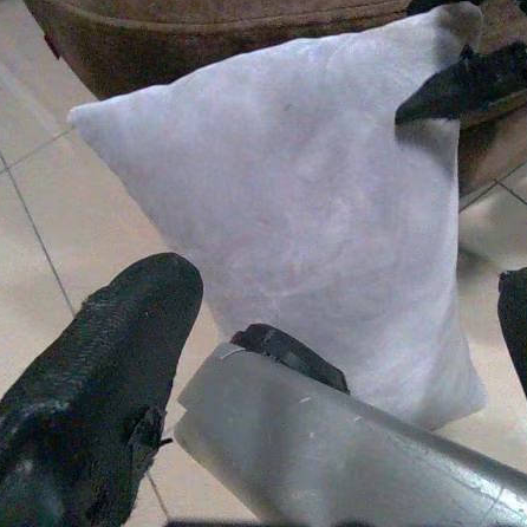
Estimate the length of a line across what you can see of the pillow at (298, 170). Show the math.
Physical size: about 25.4 cm
Opposite edges: (270, 47), (344, 371)
Apparent size = sqrt((344 - 270)^2 + (371 - 47)^2) = 332 px
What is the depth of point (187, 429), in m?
0.268
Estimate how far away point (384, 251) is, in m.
0.345
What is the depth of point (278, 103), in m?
0.298
